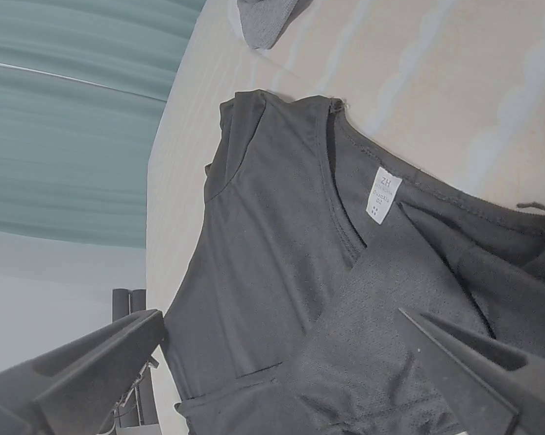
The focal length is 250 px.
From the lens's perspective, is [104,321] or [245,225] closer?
[245,225]

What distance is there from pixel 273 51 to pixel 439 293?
1.061 feet

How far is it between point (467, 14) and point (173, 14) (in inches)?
58.58

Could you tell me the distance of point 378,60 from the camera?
0.528 ft

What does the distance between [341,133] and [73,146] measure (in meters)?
1.98

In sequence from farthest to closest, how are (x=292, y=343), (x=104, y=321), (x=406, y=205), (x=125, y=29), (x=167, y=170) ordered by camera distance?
(x=104, y=321) → (x=125, y=29) → (x=167, y=170) → (x=292, y=343) → (x=406, y=205)

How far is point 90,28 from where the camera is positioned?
0.95m

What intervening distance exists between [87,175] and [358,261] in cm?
216.0

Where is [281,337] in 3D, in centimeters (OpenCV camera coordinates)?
(0.8, 11.1, 22.4)

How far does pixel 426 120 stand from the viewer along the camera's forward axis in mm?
132

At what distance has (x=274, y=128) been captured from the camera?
0.26 m

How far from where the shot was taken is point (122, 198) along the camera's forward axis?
1981 mm

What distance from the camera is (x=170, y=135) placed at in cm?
85.4

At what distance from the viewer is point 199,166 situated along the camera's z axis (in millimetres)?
491

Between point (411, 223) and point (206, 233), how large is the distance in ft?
1.02

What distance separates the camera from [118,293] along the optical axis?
211.4 cm

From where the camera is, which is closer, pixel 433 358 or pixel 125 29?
pixel 433 358

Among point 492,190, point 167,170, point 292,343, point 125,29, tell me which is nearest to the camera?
point 492,190

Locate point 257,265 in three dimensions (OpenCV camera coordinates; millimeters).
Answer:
(-16, 50, 265)

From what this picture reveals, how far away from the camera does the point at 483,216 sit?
0.340 feet

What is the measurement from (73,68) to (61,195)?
1.12 metres

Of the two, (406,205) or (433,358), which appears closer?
(433,358)

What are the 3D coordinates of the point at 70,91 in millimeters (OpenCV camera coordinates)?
(-1242, -734, 1172)
